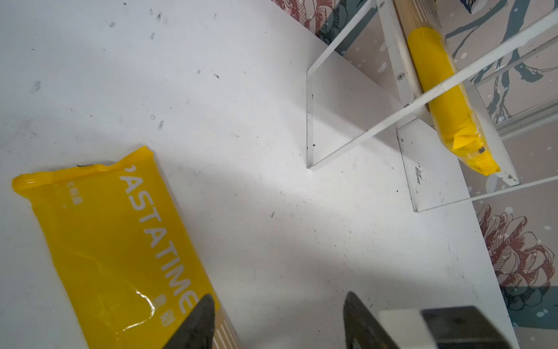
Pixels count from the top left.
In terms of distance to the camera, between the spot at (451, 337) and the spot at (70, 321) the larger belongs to the spot at (70, 321).
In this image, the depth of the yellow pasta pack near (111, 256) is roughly 16.0 centimetres.
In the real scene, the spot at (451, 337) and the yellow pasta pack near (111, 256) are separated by 20.4 centimetres, point to point.
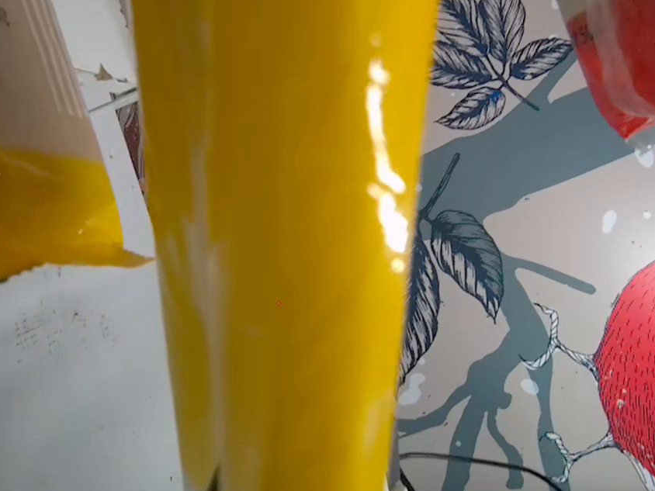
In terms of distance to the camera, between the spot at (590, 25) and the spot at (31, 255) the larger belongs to the spot at (590, 25).
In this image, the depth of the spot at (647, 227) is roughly 61.1 centimetres.
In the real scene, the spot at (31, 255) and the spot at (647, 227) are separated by 65.5 centimetres, point to point.
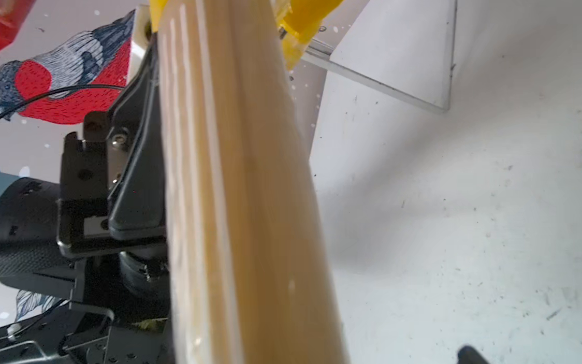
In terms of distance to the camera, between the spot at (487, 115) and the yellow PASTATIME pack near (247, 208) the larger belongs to the spot at (487, 115).
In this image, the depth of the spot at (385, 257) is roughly 38.0 centimetres.
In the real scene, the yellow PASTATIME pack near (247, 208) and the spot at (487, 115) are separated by 27.3 centimetres, point to point.
